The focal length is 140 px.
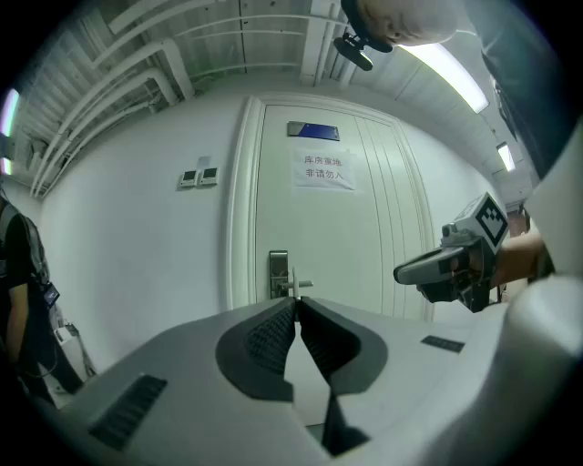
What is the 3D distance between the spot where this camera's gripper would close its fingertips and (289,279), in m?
0.44

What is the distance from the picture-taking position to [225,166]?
1.924ft

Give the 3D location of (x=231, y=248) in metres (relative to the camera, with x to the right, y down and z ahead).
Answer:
(-0.238, 0.066, 0.509)

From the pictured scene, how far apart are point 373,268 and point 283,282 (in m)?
0.41

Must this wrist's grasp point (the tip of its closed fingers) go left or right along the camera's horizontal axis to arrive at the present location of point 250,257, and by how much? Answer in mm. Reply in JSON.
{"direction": "left", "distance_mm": 179}

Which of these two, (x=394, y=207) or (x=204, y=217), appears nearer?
(x=204, y=217)

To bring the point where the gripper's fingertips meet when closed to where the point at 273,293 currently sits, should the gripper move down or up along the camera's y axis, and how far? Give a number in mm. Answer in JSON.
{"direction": "down", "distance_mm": 192}

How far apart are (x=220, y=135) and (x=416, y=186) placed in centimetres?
121.7

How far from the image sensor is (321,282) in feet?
1.77

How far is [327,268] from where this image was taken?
55.3cm

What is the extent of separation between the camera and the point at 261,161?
61.4 cm

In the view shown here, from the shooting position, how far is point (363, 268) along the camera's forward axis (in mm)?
565

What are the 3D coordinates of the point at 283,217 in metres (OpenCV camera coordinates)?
(-0.038, -0.056, 0.576)

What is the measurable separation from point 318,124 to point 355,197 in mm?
501

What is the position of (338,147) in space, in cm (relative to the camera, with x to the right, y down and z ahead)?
(25.0, -45.8, 66.8)

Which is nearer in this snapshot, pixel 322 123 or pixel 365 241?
pixel 365 241

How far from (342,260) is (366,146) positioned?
2.251ft

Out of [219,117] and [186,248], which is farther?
[219,117]

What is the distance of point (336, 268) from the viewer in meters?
0.56

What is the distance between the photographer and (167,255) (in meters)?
0.49

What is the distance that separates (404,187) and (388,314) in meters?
0.72

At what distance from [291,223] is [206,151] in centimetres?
59.7

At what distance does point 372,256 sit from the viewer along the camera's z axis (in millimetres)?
579

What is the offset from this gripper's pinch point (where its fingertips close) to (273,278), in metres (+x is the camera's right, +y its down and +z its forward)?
(-0.083, 0.135, 0.409)

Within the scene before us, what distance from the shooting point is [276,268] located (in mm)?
528
